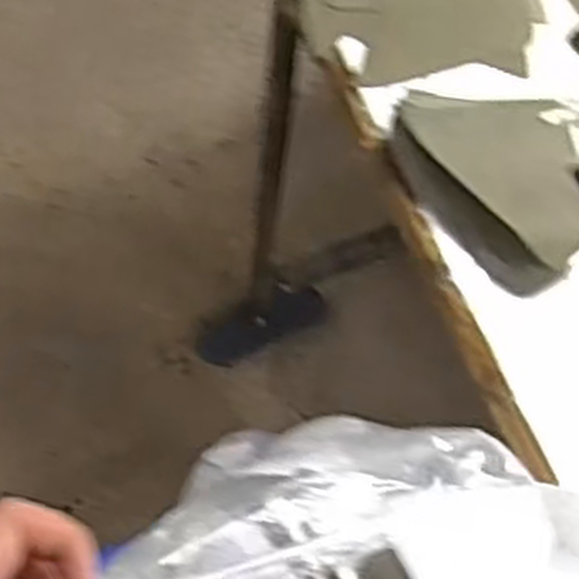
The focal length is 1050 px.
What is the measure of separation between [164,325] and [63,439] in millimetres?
210

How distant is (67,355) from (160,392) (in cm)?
14.5

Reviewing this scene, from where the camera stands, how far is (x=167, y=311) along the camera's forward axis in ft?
4.97

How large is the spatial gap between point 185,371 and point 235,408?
0.09 meters

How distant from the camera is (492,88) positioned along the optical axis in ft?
2.23

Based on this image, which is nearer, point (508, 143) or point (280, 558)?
point (280, 558)

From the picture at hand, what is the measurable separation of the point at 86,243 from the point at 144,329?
0.16m

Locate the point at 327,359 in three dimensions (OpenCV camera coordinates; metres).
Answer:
(0.050, 0.095, 1.483)

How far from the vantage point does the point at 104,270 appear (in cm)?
153.3

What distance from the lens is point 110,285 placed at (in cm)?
152.7

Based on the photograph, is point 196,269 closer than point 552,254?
No

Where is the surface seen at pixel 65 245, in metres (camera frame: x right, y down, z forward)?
(-0.332, -0.065, 1.541)

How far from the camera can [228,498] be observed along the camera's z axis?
0.47 m

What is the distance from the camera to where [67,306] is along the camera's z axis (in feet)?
4.96

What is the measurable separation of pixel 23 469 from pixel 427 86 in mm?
949

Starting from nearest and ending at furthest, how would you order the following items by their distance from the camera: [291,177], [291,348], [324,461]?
[324,461], [291,177], [291,348]

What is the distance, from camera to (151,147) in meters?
1.60

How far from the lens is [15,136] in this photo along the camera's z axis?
1.58 metres

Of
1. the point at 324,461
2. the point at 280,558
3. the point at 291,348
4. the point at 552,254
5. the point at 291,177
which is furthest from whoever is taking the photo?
the point at 291,348

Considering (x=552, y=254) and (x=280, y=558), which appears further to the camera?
(x=552, y=254)

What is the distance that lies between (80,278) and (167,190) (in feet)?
0.63

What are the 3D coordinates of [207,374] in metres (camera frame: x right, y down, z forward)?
(-0.114, 0.117, 1.479)

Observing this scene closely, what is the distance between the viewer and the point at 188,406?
1.46m
